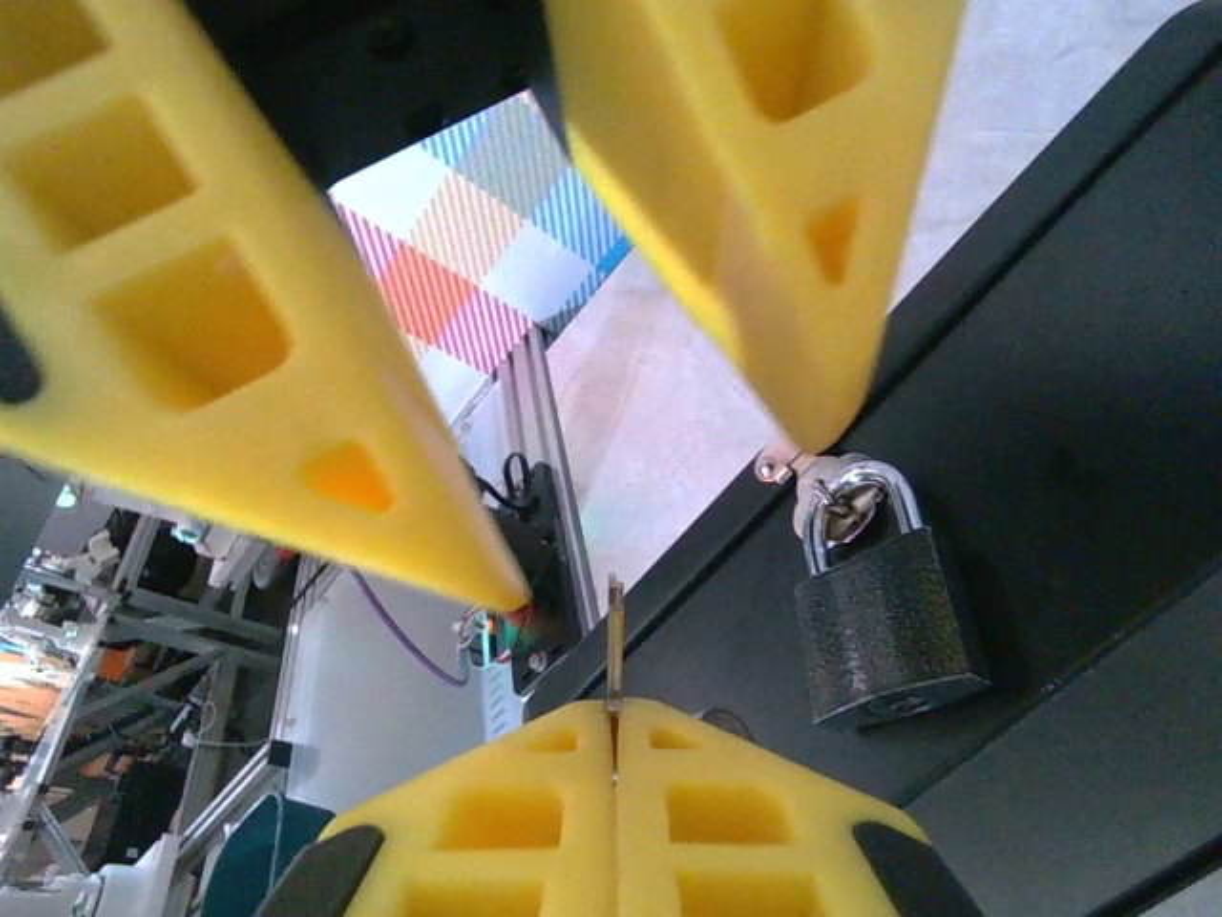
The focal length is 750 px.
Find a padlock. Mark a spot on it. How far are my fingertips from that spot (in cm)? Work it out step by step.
Where the fingertips would meet: pixel (614, 744), depth ≈ 9.3 cm
Padlock: pixel (892, 654), depth ≈ 13.0 cm
Ahead = object depth - fingertip depth = 13.0 - 9.3 = 3.7 cm
Right of the fingertips ≈ 4.9 cm
Down from the fingertips ≈ -0.2 cm
Straight-line distance = √(ahead² + right² + down²) = √(3.7² + 4.9² + (-0.2)²) = 6.1 cm
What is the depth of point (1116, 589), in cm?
12.0
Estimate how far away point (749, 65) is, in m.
0.062
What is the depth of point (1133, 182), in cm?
14.4
